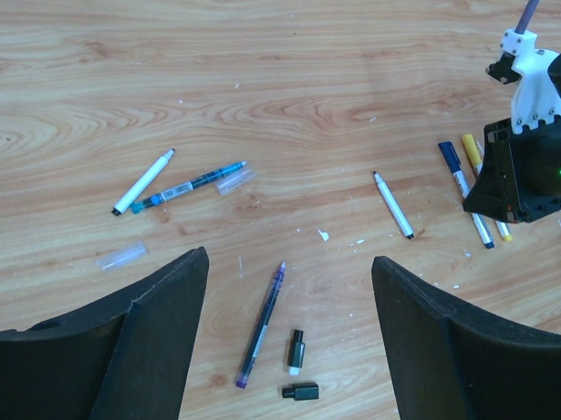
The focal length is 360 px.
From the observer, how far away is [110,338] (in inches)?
2.90

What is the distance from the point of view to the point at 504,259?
42.1cm

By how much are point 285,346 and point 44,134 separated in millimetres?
306

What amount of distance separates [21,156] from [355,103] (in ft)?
1.15

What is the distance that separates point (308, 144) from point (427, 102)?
0.18 meters

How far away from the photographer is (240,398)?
12.62 inches

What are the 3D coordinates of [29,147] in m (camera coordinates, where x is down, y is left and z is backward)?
(-0.059, 0.233, -0.335)

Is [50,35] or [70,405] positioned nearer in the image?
[70,405]

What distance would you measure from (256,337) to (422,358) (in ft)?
0.86

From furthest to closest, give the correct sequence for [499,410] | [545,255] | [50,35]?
1. [545,255]
2. [50,35]
3. [499,410]

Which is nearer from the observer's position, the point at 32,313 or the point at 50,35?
the point at 32,313

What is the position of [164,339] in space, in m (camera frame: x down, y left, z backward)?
(0.037, 0.033, -0.103)

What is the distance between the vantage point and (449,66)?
478 millimetres

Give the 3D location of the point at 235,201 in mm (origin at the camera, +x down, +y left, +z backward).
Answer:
(-8, 45, -365)

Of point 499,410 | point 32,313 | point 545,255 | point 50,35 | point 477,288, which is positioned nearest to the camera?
point 499,410

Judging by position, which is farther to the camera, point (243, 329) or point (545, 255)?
point (545, 255)

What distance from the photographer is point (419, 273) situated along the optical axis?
0.39m

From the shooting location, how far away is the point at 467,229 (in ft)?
1.38

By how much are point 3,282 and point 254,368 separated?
0.752 ft

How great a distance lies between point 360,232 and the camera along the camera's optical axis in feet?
1.27

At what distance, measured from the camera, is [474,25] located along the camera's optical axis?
1.670 ft

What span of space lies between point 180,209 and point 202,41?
0.20 meters

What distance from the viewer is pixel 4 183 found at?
32.3 cm
